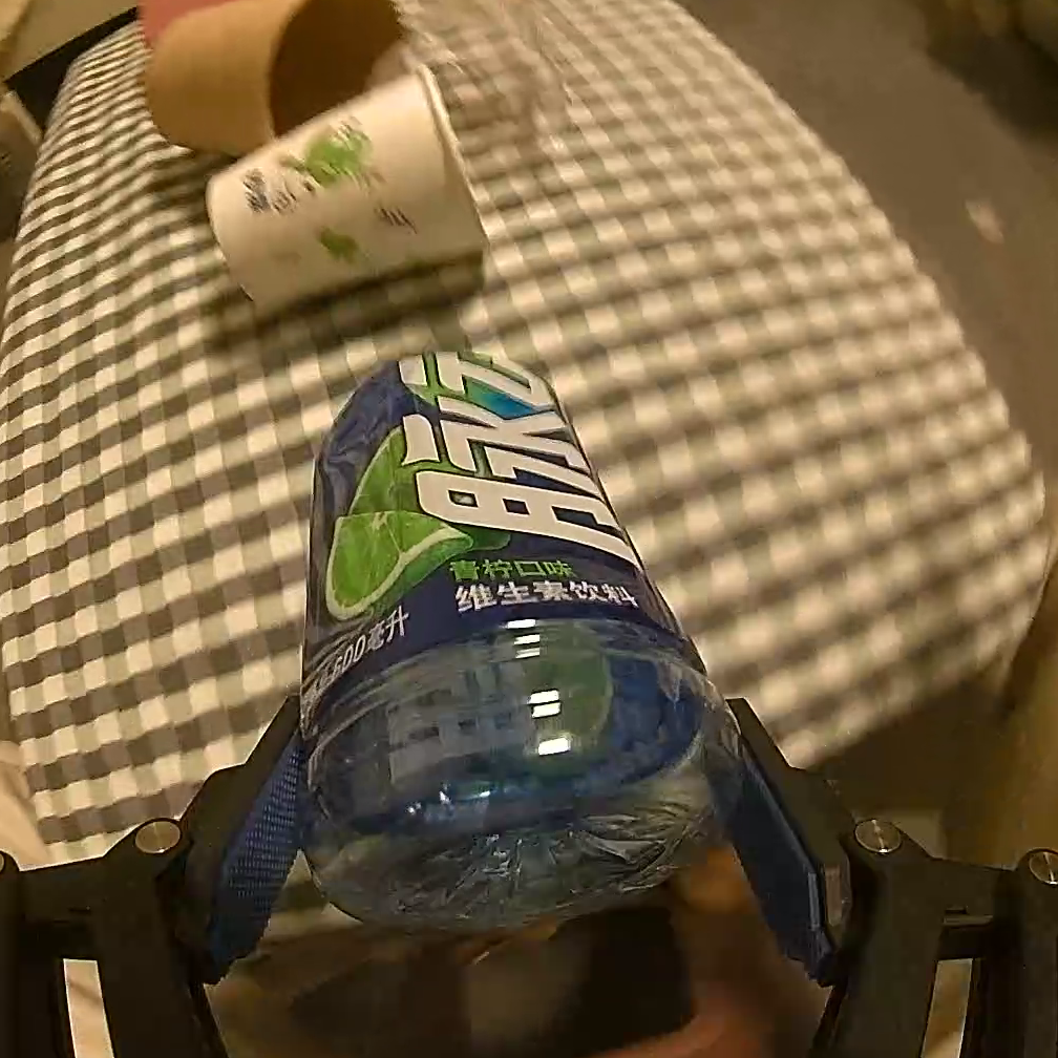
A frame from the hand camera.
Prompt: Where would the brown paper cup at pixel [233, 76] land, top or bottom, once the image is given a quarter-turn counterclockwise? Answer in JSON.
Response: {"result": "bottom"}

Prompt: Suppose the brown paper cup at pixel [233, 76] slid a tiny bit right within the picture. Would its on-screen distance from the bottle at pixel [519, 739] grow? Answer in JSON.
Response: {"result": "no"}

